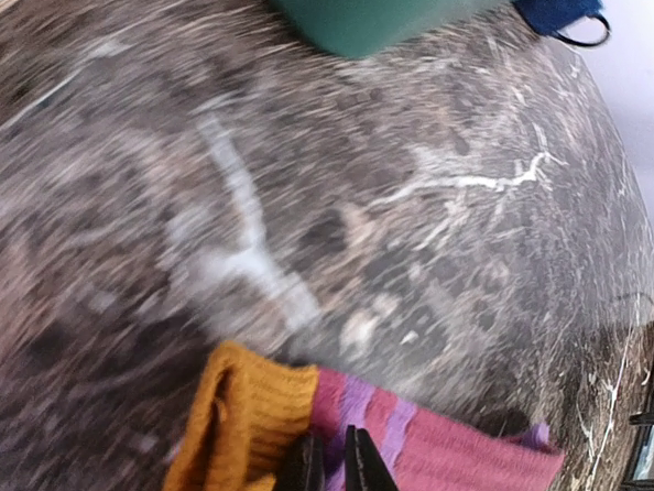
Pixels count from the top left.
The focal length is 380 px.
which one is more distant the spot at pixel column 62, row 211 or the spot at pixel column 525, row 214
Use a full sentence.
Given the spot at pixel column 62, row 211 and the spot at pixel column 525, row 214, the farther one from the lens is the spot at pixel column 525, row 214.

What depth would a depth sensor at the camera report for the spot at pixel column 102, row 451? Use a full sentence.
Measured from the camera, the spot at pixel column 102, row 451 is 7.3 cm away.

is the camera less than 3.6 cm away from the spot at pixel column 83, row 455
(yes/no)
No.

